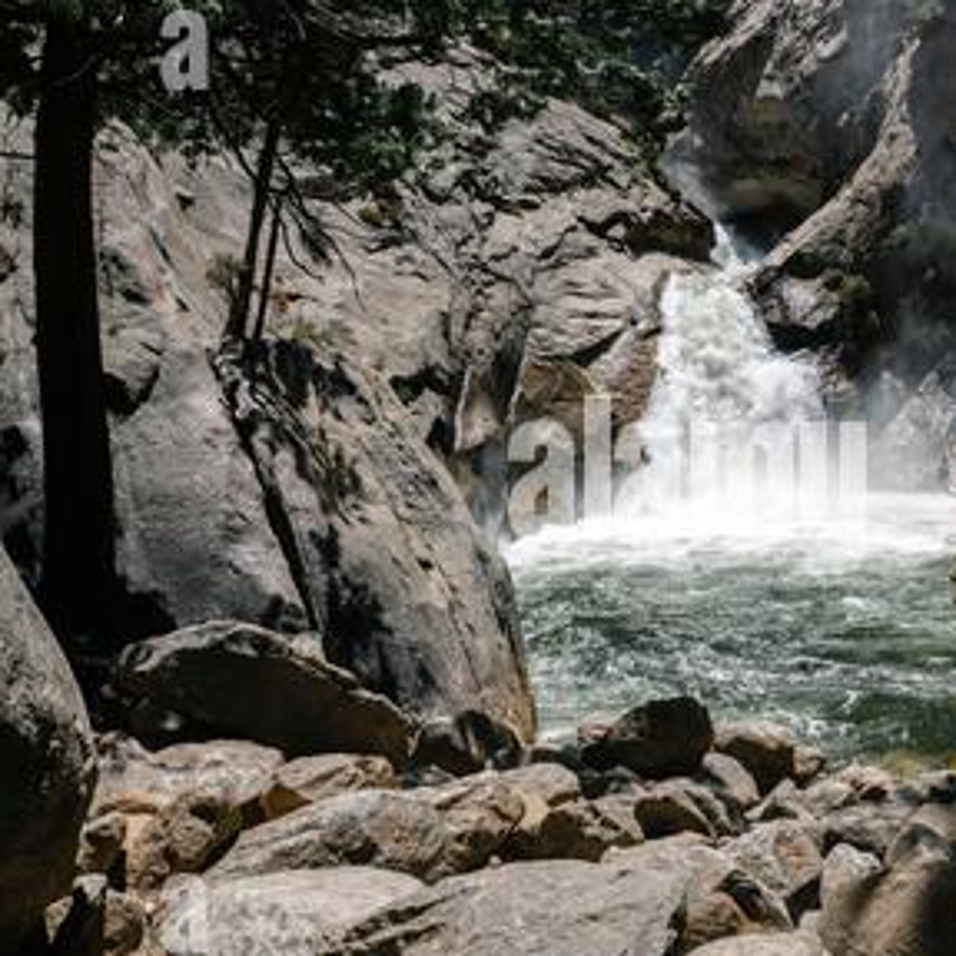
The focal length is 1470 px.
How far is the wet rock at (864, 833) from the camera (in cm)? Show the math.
Endpoints: (827, 816), (901, 832)
Actual size ≈ 31.1 cm
Size in pixels = √((901 − 827)² + (832 − 816)²) = 76 px
Depth = focal length × actual size ÷ size in pixels = 1470 × 31.1 ÷ 76 = 601.5 cm
